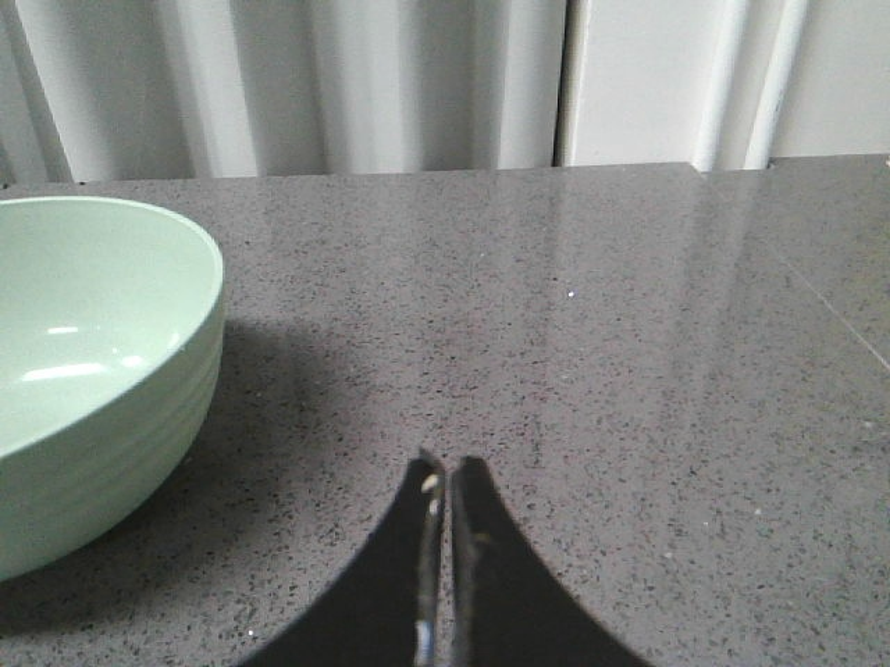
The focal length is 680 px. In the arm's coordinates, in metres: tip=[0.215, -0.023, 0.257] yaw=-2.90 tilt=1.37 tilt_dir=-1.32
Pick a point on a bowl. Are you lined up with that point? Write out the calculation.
Bowl: at (84, 349)
Going straight down, the gripper lands: below the image
Offset right in the image ~ -0.194 m
Offset up in the image ~ 0.217 m
Image right, in the arm's axes = (cos(yaw), sin(yaw)) = (cos(-2.90), sin(-2.90)) = (-0.971, -0.239)
Image up, in the arm's axes = (-sin(yaw), cos(yaw)) = (0.239, -0.971)
Move = offset right * image right + offset up * image up = -0.194 * (-0.971, -0.239) + 0.217 * (0.239, -0.971) = (0.240, -0.164) m
Target = tip + move = (0.215, -0.023) + (0.240, -0.164) = (0.455, -0.187) m
Length of the move = sqrt(0.240**2 + (-0.164)**2) = 0.291 m
Lined up (within 0.02 m)? 0.291 >= 0.02, so no
